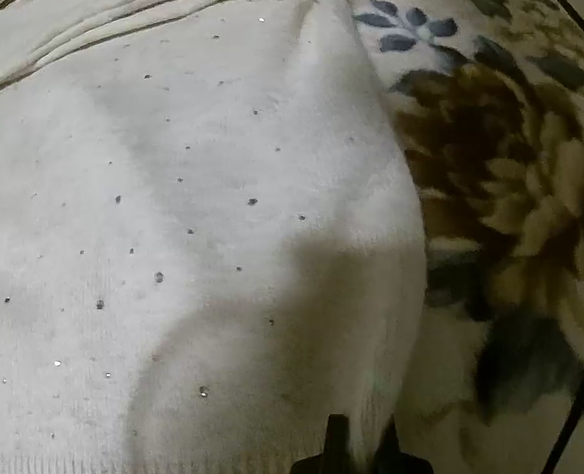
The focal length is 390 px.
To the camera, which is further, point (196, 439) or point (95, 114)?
point (95, 114)

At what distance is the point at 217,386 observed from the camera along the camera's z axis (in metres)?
0.122

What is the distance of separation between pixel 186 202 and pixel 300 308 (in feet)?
0.219

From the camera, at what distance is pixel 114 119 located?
18.4 cm

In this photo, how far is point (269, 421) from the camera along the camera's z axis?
115mm

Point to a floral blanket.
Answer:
(576, 247)

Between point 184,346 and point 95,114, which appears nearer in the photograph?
point 184,346

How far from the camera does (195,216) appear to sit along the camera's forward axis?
15.4 centimetres

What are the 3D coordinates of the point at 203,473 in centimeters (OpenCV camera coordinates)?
(-3.2, 7.5, 11.0)

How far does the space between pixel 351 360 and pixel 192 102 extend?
0.145 m

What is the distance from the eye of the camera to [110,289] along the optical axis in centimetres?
14.4

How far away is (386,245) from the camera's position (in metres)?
0.134

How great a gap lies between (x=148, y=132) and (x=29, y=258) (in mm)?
81

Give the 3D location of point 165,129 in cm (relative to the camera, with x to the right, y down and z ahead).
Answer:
(-6.2, -5.4, 17.9)

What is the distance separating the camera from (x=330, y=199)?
147mm

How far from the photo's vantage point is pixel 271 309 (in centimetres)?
13.2

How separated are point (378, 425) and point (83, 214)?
15.1 centimetres

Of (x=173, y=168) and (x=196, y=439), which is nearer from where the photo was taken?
(x=196, y=439)

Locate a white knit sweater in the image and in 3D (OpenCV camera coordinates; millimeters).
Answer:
(118, 247), at (-73, 1, 153)
